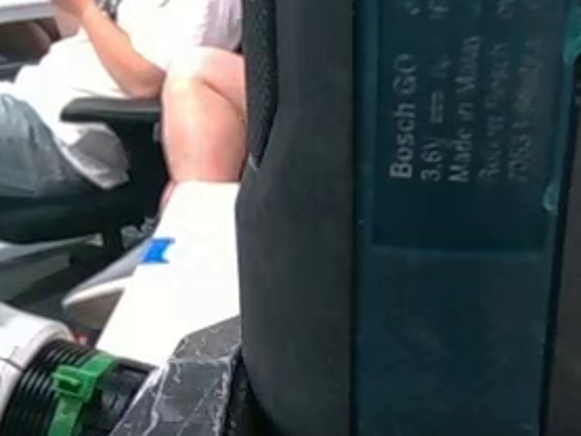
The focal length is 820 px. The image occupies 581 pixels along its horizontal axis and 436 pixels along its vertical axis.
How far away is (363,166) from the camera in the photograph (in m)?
0.060

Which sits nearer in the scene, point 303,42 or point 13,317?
point 303,42

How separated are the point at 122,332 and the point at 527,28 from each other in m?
0.439

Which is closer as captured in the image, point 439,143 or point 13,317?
point 439,143

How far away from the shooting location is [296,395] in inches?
2.72

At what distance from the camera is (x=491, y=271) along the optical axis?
60mm

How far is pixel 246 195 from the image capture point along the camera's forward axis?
69mm

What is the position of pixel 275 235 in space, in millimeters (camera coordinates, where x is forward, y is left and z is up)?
(66, 1, -1)

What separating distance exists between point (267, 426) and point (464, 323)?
0.075 ft

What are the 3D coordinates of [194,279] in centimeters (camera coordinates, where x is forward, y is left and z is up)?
(53.0, 5.8, -3.9)

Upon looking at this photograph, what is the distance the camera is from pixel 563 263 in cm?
6.0

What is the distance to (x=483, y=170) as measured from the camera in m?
0.059

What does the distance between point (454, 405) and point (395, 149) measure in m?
0.021

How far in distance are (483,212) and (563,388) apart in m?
0.017

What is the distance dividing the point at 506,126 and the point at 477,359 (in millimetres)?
18

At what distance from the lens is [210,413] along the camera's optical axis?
2.75 inches

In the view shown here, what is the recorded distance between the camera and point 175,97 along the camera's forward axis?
1417 millimetres

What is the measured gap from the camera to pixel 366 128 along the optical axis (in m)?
0.059

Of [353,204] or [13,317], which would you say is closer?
[353,204]

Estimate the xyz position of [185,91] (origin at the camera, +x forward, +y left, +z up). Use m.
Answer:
(1.408, 0.168, 0.210)
